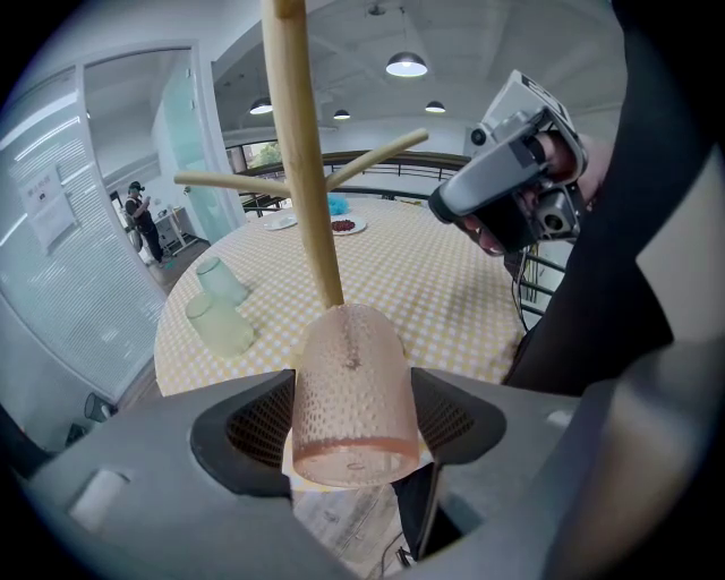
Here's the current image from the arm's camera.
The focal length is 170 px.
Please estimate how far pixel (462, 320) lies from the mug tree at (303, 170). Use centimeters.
About 31.4 centimeters, straight-line.
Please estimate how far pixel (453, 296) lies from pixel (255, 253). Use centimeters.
About 54.9 centimeters, straight-line.
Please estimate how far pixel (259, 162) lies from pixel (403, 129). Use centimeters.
About 494.5 centimeters, straight-line.
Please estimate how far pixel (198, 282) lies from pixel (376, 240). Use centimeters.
About 54.3 centimeters, straight-line.
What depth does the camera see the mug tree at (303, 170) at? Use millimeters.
Close to 77 millimeters.
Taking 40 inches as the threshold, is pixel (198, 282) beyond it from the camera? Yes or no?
No.
